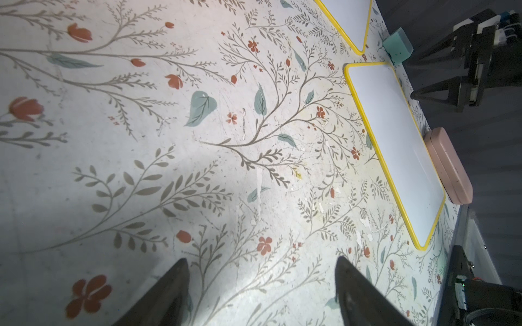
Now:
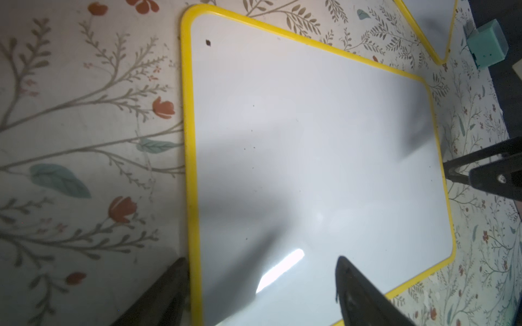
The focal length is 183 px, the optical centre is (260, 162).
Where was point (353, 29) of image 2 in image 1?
[277, 13]
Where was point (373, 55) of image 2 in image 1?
[297, 36]
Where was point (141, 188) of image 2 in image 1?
[51, 95]
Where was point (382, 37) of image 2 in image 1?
[304, 24]
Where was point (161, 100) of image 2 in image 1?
[79, 27]
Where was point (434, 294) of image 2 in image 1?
[366, 235]
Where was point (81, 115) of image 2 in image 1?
out of view
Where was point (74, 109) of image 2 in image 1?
out of view
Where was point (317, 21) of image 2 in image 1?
[242, 0]
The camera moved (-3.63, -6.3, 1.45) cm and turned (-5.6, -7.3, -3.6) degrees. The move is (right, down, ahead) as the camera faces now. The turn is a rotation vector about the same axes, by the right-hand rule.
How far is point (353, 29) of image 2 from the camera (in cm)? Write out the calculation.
Same point in image 1: (277, 13)
Lens distortion: small, but non-square pixels can throw off triangulation
Depth ≈ 18.9 cm
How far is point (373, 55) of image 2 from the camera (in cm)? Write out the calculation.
Same point in image 1: (297, 36)
Lens distortion: small, but non-square pixels can throw off triangulation
Depth ≈ 19.9 cm
